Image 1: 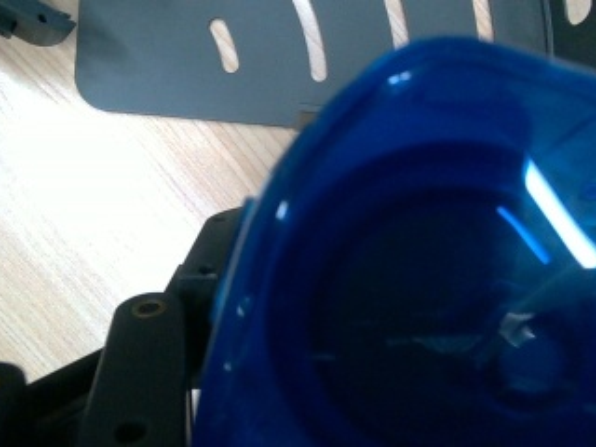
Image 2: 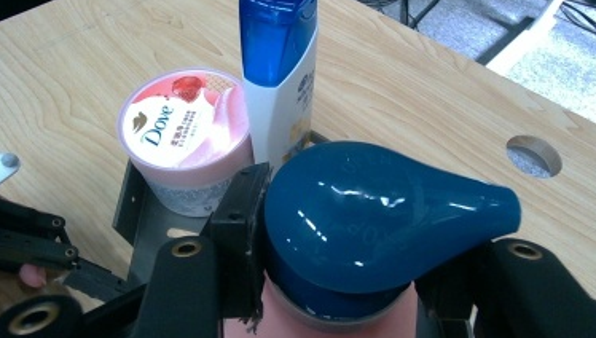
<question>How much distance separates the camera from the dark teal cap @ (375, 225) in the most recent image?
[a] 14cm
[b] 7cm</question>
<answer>[b] 7cm</answer>
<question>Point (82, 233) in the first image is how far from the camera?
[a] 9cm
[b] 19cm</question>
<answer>[b] 19cm</answer>
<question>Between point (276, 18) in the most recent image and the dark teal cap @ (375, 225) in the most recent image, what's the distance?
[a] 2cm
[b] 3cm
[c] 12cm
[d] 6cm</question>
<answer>[c] 12cm</answer>
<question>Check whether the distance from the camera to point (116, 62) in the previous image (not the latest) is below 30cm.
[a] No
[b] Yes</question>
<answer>[b] Yes</answer>
